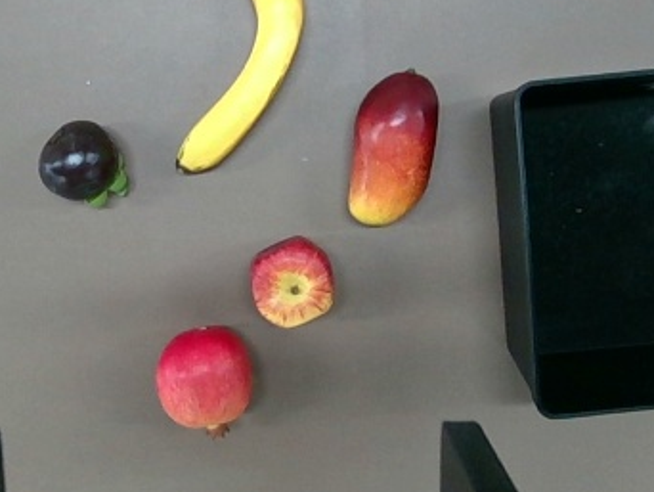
Q: What's the remaining forward stroke to the apple located at (x=293, y=282)?
A: I'd say 39.2 cm.
Q: Is the target, the apple located at (x=293, y=282), left or right of where the fingers are?
A: That's right.
